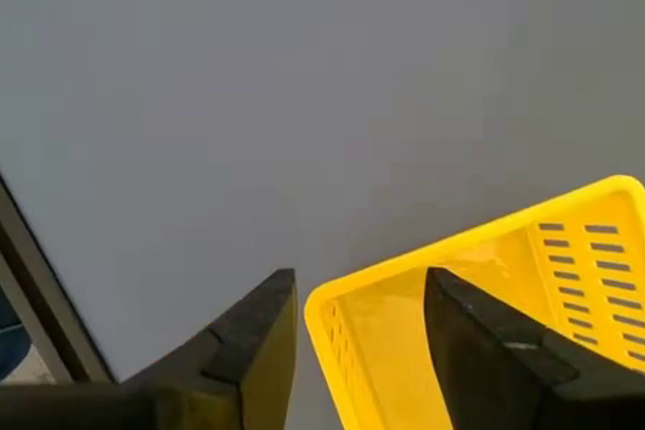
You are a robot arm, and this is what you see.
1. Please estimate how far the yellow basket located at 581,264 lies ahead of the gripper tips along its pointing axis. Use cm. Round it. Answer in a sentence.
In the gripper's forward direction, the gap from the tips to the yellow basket located at 581,264 measures 6 centimeters.
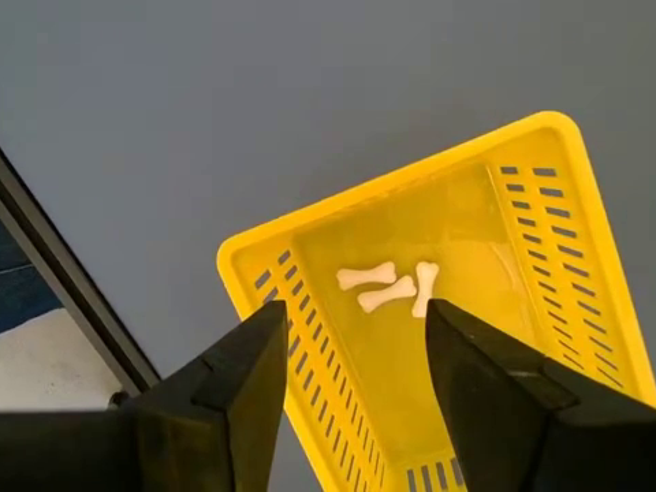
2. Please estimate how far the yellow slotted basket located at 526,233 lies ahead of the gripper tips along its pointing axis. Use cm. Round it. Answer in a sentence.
In the gripper's forward direction, the gap from the tips to the yellow slotted basket located at 526,233 measures 7 centimeters.
